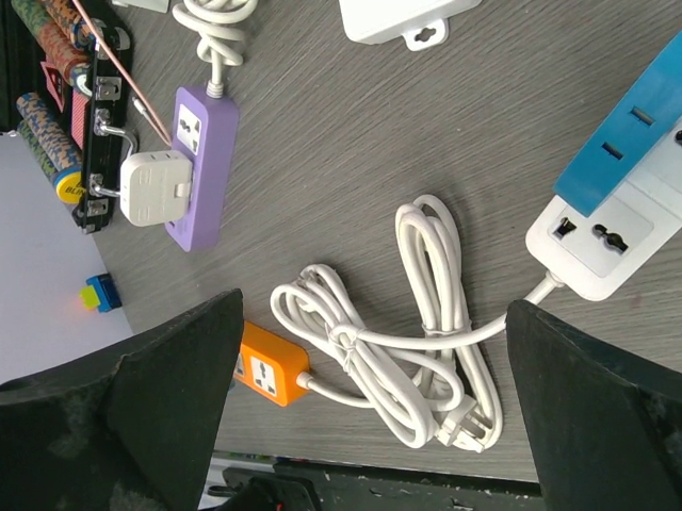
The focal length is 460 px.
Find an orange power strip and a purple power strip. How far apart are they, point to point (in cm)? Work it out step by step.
Orange power strip: pixel (271, 364), depth ~ 41.8 cm
Purple power strip: pixel (205, 127), depth ~ 38.1 cm
Gap across the image ~ 21.1 cm
Depth gap = 41.8 - 38.1 = 3.7 cm
Total distance = sqrt(gap across the image**2 + depth gap**2) = sqrt(21.1**2 + 3.7**2) = 21.4 cm
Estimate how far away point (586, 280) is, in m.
0.216
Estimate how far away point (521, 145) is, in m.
0.249
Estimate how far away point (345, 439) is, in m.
0.432
